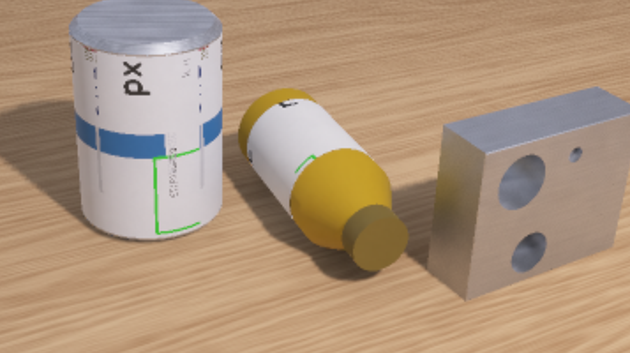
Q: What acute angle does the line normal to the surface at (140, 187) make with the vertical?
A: 90°
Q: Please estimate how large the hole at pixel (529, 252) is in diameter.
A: 0.023 m
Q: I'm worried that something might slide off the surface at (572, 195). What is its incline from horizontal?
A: 90°
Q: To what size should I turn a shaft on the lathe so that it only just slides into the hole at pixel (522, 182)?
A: 0.030 m
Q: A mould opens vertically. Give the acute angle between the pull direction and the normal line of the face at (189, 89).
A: 90°
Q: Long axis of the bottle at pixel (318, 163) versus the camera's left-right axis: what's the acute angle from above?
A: 66°
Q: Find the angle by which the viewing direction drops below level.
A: 30°
